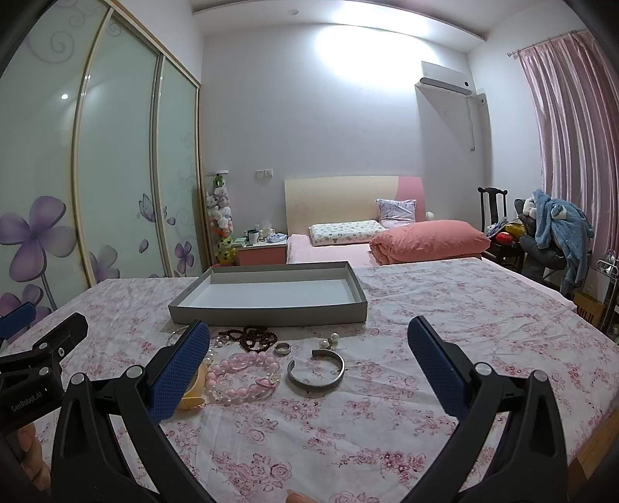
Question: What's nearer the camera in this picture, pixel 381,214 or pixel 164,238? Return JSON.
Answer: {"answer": "pixel 164,238"}

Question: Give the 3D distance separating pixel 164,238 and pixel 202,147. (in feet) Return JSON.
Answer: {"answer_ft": 4}

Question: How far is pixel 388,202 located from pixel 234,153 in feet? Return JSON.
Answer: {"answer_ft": 5}

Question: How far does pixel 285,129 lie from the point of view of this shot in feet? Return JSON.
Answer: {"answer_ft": 7}

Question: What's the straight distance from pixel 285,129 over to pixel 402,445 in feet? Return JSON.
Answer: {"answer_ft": 8}

